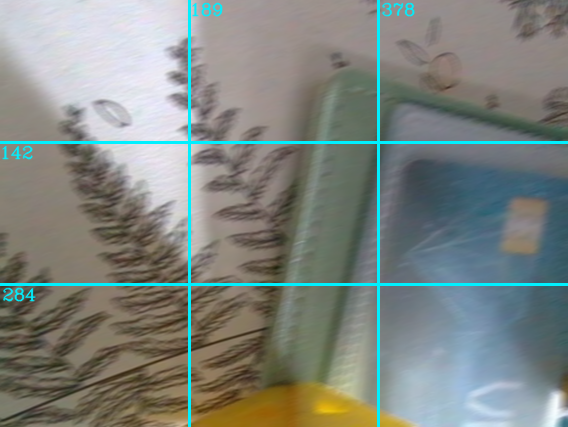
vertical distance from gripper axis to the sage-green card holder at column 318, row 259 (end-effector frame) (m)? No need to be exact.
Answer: up by 0.03
